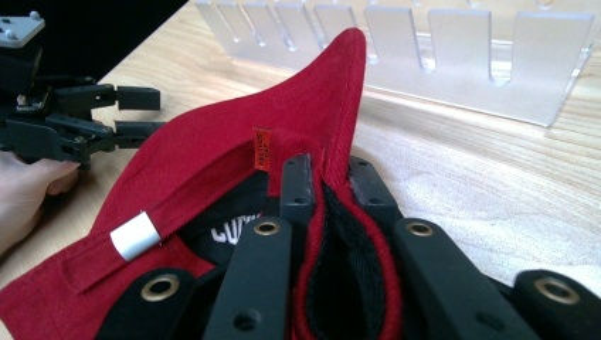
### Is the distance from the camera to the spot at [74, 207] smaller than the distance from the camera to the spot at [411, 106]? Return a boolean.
false

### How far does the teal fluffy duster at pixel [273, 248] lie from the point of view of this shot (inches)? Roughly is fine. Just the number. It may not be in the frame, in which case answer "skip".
skip

